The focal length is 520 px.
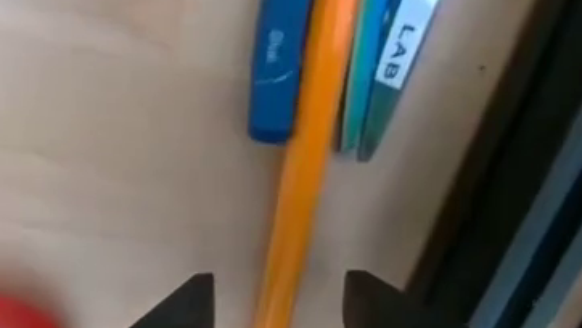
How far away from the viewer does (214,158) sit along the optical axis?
3.92 inches

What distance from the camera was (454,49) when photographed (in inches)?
4.08

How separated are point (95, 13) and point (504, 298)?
9.9 centimetres

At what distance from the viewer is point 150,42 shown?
88mm

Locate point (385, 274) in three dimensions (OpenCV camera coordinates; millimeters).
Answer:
(22, 26, 123)

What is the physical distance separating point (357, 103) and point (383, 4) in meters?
0.02

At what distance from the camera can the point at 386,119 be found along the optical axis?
105mm

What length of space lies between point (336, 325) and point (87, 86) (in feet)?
0.26

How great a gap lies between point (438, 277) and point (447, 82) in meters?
0.05

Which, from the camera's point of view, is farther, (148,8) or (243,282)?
(243,282)

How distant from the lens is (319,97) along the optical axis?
9.5 centimetres

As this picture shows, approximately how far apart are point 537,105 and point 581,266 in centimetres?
3.8

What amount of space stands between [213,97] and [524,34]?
6.1cm

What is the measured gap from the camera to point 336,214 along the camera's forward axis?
113mm

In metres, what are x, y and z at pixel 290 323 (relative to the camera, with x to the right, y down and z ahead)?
(0.000, 0.035, 0.113)

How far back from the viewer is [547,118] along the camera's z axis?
0.345 ft

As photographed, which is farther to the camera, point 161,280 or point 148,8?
point 161,280

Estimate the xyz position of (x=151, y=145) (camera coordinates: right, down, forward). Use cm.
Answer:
(-2.6, -0.3, 9.5)

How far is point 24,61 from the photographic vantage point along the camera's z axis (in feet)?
0.27

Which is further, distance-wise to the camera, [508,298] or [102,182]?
[508,298]

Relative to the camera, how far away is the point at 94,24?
3.31 inches
